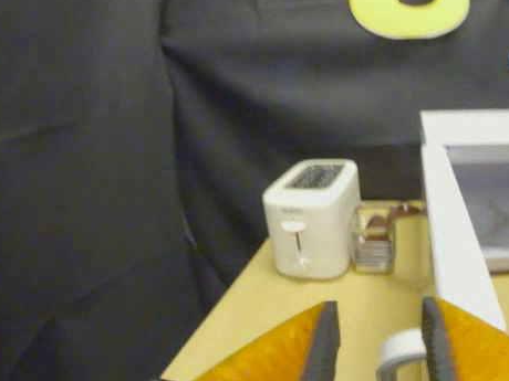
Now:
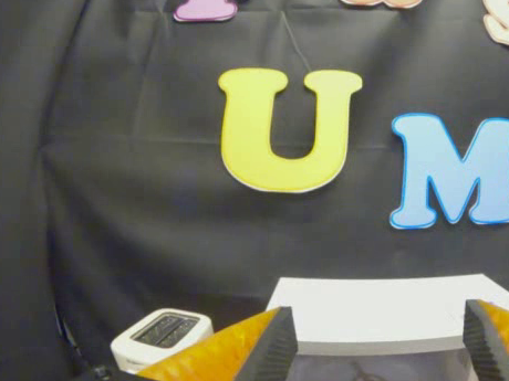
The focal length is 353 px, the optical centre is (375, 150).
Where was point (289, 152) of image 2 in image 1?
[415, 2]
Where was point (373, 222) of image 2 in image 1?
[496, 65]
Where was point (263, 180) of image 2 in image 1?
[394, 27]
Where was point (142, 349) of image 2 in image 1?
[296, 195]
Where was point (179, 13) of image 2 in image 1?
out of view
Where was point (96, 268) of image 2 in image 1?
[226, 141]
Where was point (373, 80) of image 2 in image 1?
out of view
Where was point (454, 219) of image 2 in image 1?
out of view
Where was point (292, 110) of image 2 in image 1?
out of view
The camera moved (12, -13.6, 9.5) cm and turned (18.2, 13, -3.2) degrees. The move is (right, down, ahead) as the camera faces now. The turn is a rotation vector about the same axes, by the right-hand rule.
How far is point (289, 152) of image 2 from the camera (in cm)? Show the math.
Same point in image 1: (415, 2)
Lens distortion: too large to triangulate
Depth ~ 80.9 cm
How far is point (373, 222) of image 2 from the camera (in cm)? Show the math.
Same point in image 1: (496, 65)
Lens distortion: too large to triangulate
Depth ~ 81.9 cm
